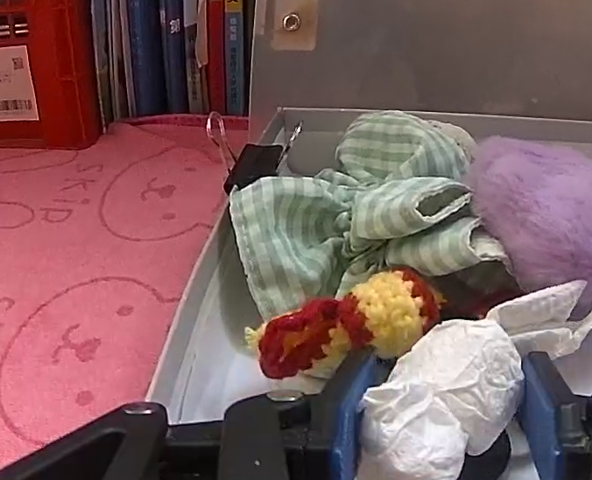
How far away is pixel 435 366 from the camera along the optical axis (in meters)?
0.137

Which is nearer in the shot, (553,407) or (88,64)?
(553,407)

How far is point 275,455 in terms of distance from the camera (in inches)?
3.47

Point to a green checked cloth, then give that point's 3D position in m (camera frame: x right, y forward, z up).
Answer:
[345, 208], at (0.015, 0.203, 0.010)

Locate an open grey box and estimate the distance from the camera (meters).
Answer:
[170, 348], 0.159 meters

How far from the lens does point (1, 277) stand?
0.247 m

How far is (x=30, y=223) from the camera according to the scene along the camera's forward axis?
281 millimetres

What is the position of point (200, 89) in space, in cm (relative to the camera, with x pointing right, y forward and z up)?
(-5.3, 34.7, 8.0)

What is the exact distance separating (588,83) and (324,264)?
6.99 inches

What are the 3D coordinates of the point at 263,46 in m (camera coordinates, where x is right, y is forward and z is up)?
(-0.018, 0.299, 0.090)

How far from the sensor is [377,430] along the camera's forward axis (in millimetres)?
121

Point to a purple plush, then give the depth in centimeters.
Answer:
(565, 216), 16.9 centimeters

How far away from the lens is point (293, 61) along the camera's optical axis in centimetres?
30.0

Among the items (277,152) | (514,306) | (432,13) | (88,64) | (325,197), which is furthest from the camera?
(88,64)

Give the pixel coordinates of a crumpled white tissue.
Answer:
(437, 409)

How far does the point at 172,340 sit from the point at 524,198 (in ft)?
0.333

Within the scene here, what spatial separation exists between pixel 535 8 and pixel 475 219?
15.4 cm

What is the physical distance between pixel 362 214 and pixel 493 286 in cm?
4.3

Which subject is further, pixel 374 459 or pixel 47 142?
pixel 47 142

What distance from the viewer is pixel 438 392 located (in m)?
0.129

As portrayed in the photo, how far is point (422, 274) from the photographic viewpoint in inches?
7.15
